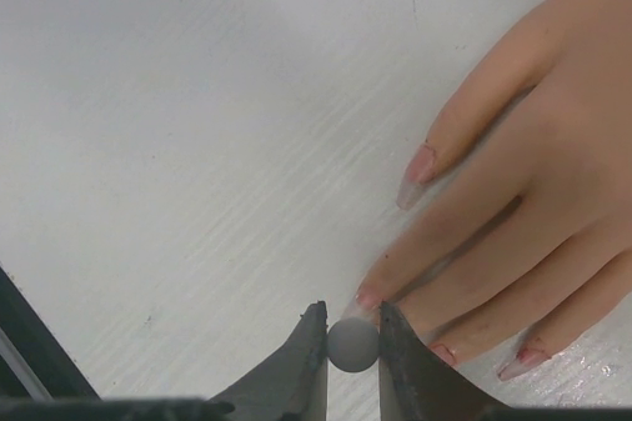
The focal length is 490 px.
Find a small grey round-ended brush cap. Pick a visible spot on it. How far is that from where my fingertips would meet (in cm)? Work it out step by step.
Where the fingertips would meet: pixel (355, 316), depth: about 14.9 cm
Small grey round-ended brush cap: pixel (351, 336), depth: about 13.2 cm
Forward = object depth - fingertip depth = 13.2 - 14.9 = -1.7 cm
Right of the fingertips: about -0.1 cm
Down from the fingertips: about 0.3 cm
Distance = sqrt(forward^2 + right^2 + down^2) = sqrt((-1.7)^2 + (-0.1)^2 + 0.3^2) = 1.7 cm
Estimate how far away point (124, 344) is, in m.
0.214
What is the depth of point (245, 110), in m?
0.198
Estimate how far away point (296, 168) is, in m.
0.193
